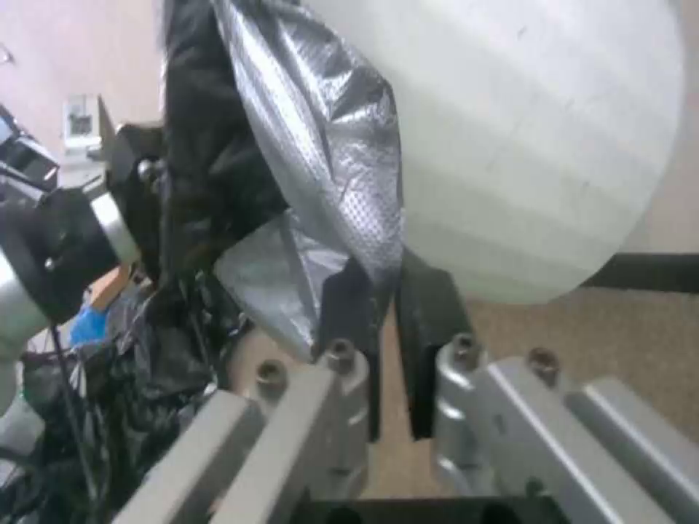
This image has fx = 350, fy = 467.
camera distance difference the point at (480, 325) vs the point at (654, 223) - 19 cm
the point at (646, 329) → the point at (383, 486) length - 44 cm
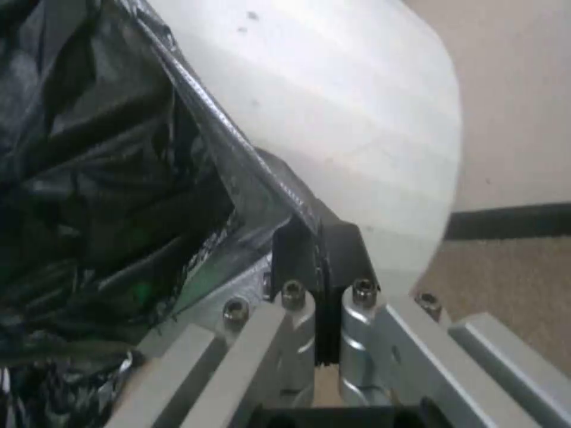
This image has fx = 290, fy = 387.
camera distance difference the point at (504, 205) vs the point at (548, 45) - 15 cm
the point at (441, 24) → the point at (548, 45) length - 12 cm
